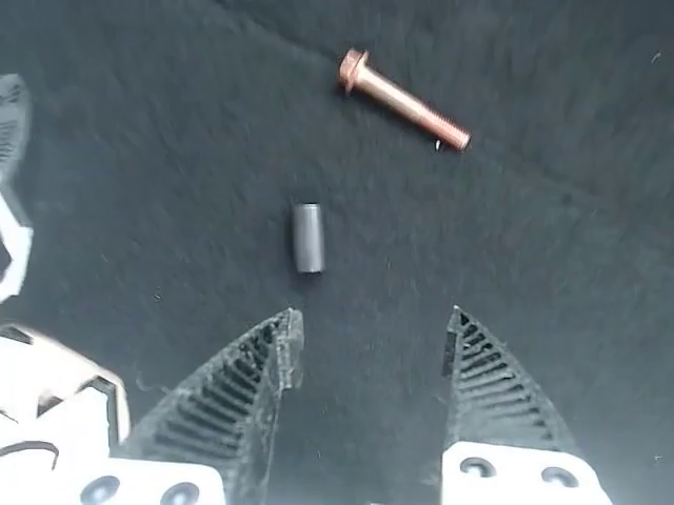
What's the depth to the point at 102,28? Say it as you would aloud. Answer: Twenty-eight centimetres.
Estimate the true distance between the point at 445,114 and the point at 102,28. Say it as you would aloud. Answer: Twenty centimetres.
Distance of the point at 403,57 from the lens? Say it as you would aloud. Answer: Twenty-six centimetres.
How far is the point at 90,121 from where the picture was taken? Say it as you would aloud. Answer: Twenty-eight centimetres.
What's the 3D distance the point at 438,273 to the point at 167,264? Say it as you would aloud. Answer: Sixteen centimetres.
